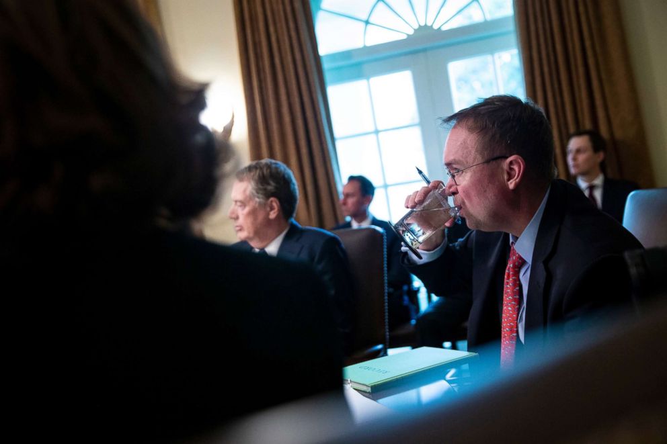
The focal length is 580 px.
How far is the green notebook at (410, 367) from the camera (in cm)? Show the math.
Edge pixels: (351, 386), (473, 352)
Actual size ≈ 26.6 cm
Apparent size = √((473 − 351)² + (386 − 352)²) = 127 px
Depth = focal length × actual size / apparent size = 580 × 26.6 / 127 = 121.5 cm
